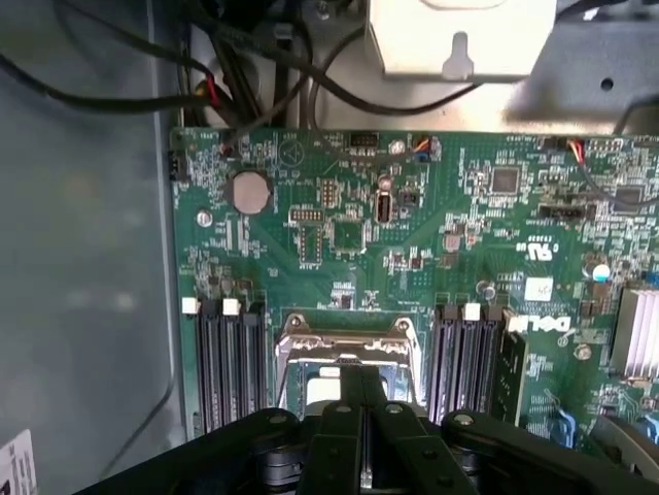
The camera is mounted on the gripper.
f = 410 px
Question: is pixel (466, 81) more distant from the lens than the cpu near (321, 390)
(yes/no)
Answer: no

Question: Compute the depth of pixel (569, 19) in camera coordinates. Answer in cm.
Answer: about 18.9 cm

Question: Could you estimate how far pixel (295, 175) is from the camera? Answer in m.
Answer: about 0.199 m

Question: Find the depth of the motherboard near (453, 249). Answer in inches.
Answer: about 7.9 in

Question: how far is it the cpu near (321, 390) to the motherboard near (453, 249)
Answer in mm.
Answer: about 99 mm

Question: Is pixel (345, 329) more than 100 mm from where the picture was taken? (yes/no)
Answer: yes

